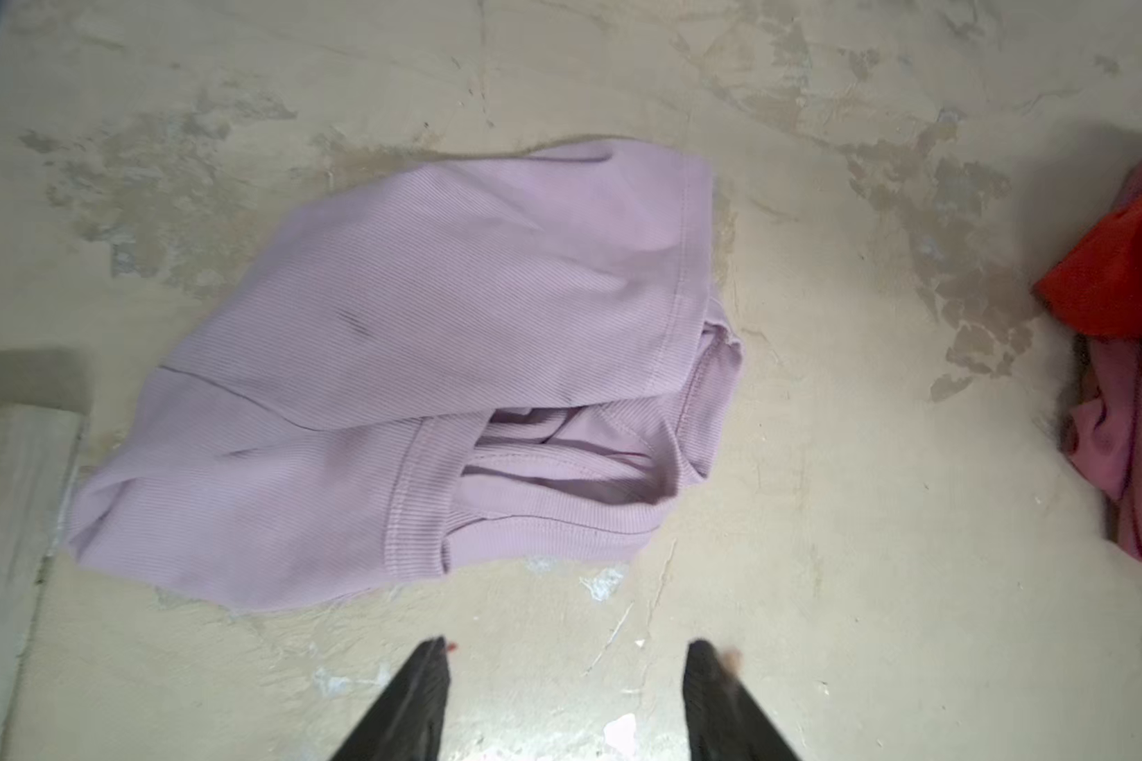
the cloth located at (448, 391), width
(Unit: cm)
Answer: About 16.6 centimetres.
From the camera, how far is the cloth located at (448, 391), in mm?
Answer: Somewhere near 203 millimetres.
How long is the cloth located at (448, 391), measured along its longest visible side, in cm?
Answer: Somewhere around 29.6 centimetres.
